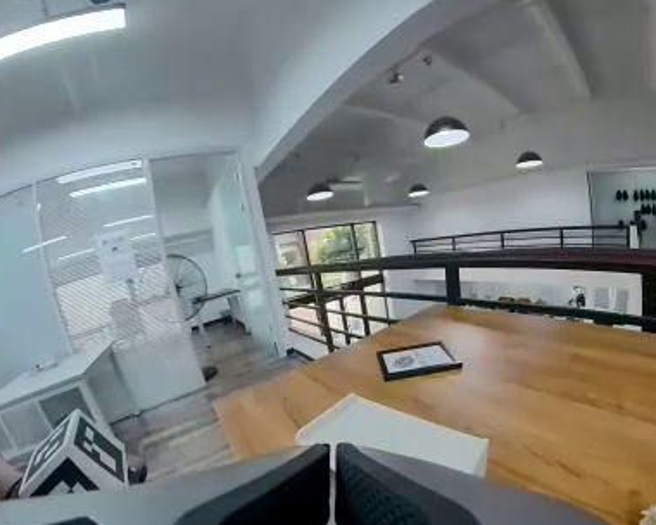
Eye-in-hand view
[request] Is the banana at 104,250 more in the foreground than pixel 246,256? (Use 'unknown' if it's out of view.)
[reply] unknown
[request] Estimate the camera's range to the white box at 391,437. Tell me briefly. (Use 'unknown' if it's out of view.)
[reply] The distance from the camera to the white box at 391,437 is 0.30 meters.
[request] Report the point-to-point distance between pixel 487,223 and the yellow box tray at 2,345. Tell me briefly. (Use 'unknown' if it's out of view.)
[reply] unknown
